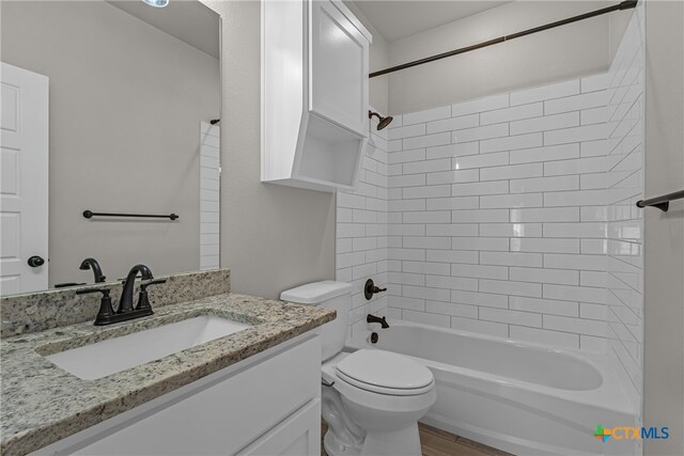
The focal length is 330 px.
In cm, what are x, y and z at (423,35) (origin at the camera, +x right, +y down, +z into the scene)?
(67, -158, 270)

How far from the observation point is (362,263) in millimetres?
2473

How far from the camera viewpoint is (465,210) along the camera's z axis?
8.08ft

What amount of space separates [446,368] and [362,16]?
2514 mm

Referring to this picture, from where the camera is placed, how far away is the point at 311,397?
1040 millimetres

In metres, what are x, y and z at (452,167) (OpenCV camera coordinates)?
(0.85, -0.47, 2.52)

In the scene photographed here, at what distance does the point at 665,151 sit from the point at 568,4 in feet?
5.23

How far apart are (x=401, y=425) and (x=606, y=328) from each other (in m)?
1.47

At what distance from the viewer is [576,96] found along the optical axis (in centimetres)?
211

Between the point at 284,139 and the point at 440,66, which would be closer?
the point at 284,139

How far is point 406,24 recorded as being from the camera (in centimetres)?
259

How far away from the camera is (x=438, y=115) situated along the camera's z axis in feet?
8.48

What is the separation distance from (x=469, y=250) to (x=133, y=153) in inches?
85.7

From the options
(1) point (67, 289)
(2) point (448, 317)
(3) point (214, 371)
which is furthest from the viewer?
(2) point (448, 317)

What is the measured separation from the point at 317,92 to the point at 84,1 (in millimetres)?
842

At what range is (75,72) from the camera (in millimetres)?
945

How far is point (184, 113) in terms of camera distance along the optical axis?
4.08 feet

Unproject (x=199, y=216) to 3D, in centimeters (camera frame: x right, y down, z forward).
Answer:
(-56, -5, 130)

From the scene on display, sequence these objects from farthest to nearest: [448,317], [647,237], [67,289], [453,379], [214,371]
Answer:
[448,317] → [453,379] → [647,237] → [67,289] → [214,371]

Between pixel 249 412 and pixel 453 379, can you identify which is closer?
pixel 249 412

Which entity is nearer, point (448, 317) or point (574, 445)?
point (574, 445)

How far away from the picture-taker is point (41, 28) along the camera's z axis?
2.91 feet

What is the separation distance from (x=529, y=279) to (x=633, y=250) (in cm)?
74
